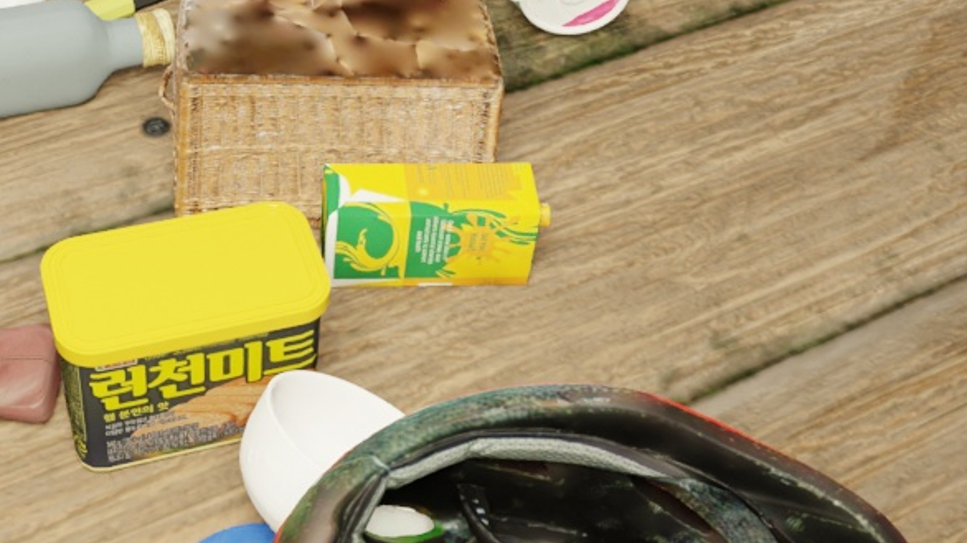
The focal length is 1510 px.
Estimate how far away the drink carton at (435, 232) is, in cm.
84.2
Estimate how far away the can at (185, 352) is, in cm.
74.8
